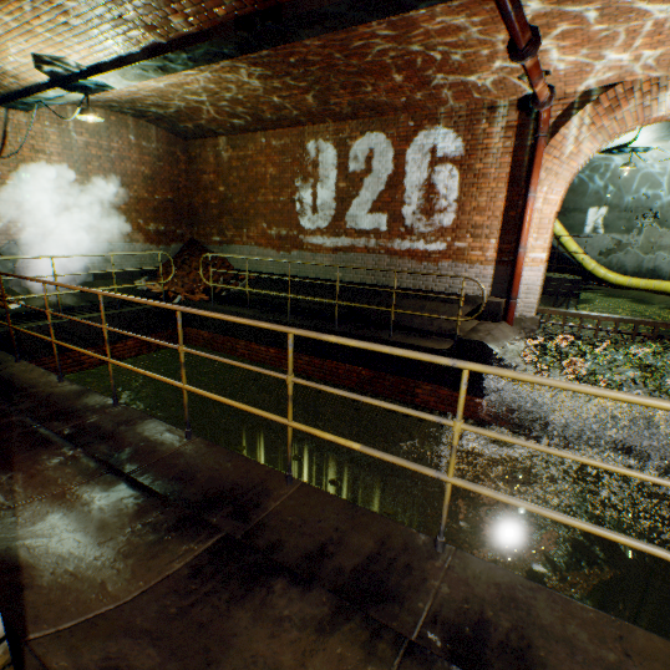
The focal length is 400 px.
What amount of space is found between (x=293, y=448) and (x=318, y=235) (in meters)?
5.61

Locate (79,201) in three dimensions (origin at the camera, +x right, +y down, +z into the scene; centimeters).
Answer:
(-661, -342, 1026)

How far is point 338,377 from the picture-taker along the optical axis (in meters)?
8.64

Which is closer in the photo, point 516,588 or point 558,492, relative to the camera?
point 516,588

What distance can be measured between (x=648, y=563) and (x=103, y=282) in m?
13.3

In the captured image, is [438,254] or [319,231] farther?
[319,231]

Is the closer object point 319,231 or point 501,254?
point 501,254

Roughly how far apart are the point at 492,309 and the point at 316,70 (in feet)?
18.6

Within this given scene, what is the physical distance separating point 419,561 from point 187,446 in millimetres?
2315

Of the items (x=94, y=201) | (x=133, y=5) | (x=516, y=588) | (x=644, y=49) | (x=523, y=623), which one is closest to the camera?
(x=523, y=623)

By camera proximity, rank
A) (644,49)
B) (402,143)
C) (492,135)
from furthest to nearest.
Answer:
(402,143), (492,135), (644,49)

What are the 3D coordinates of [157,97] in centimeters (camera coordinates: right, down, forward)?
(-411, -544, 938)

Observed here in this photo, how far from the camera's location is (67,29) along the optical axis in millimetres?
5784

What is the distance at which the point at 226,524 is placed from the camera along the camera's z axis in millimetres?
2721

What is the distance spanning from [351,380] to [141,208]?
832 centimetres

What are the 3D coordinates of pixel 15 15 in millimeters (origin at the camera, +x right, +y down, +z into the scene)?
(-4426, -4396, 5619)

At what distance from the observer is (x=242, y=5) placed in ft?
15.9

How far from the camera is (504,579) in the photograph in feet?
7.87

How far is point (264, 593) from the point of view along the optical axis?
208 centimetres

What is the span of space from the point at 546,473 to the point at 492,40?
6.99 m

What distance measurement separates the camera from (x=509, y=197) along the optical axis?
8318mm

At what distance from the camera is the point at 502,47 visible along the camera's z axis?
6.52 m

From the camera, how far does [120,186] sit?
1112 cm
